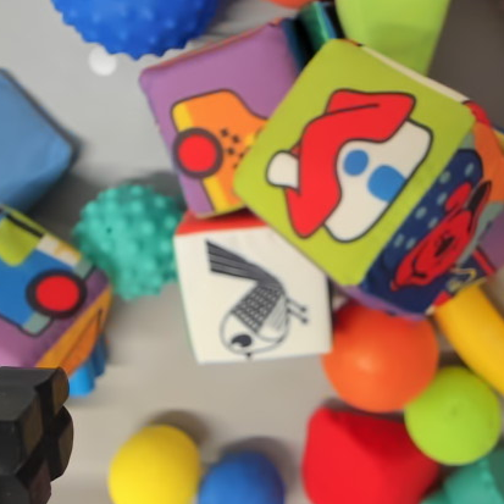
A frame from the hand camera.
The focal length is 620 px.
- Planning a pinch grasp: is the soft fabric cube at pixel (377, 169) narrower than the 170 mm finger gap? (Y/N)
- Y.
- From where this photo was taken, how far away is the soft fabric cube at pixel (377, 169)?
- 8.8 in.
